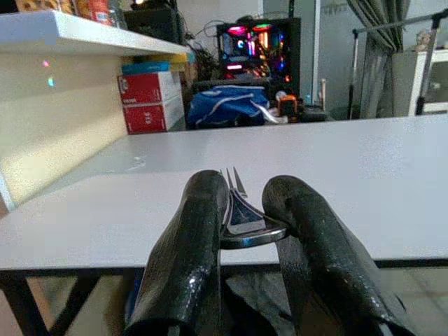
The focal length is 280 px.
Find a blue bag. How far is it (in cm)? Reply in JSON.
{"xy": [226, 105], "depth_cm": 97.9}
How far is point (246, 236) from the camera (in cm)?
7.8
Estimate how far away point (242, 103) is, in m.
0.993
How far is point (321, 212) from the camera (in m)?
0.072
